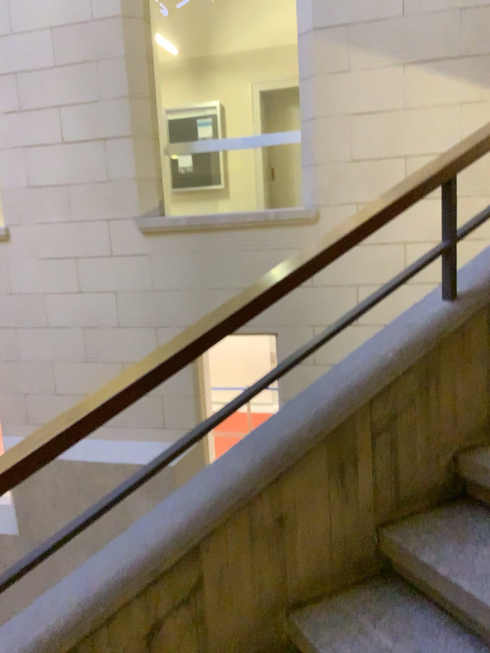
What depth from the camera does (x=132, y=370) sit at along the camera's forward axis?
1342mm

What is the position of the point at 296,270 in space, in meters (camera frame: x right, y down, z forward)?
(0.14, -0.13, 1.48)

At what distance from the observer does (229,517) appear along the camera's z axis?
1.42m

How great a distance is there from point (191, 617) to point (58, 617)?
324 millimetres

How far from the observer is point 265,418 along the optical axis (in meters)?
1.72

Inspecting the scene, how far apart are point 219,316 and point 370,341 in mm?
599

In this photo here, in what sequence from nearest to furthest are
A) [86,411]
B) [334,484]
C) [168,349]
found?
[86,411] < [168,349] < [334,484]

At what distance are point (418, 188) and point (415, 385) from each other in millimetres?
596

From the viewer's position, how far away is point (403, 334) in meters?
1.75

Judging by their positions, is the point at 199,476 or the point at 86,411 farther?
the point at 199,476

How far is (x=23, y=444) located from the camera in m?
1.21

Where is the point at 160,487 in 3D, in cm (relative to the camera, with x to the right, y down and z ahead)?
(-24, 49, 160)

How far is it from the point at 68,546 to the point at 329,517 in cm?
73

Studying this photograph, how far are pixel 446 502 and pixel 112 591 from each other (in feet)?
3.47

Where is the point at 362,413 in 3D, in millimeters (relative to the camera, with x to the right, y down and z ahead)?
(340, 270, 1571)

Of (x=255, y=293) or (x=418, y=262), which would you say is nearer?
(x=255, y=293)

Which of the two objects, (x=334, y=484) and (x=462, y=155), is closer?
(x=334, y=484)

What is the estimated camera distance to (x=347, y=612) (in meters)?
1.47

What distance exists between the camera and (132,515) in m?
1.56

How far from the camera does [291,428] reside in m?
1.55

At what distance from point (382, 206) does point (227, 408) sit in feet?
2.43

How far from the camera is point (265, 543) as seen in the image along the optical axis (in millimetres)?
1471

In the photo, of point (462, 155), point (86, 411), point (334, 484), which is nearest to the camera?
point (86, 411)
